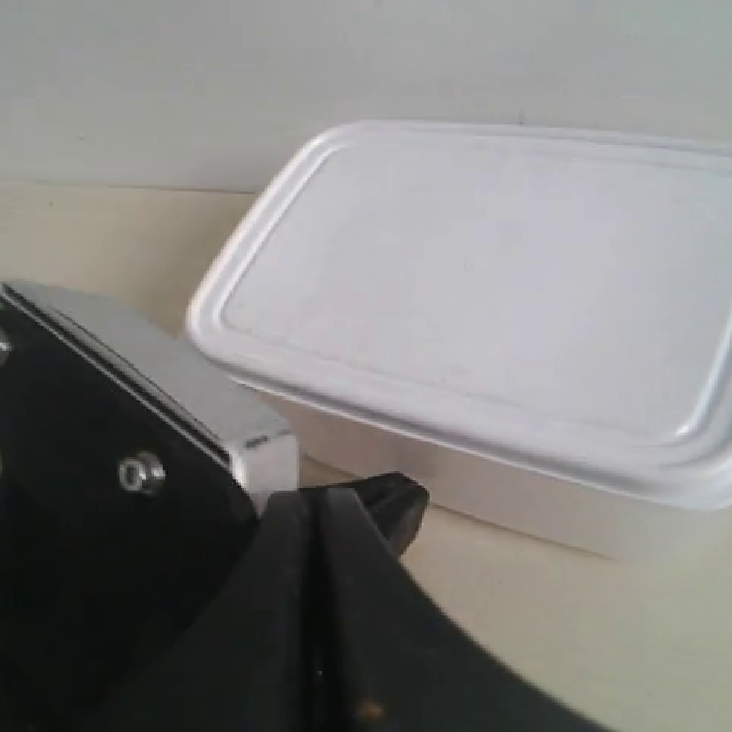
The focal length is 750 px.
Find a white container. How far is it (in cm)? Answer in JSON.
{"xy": [500, 305], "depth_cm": 24.9}
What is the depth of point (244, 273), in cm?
29.4
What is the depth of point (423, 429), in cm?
23.7
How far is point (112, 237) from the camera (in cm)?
43.4
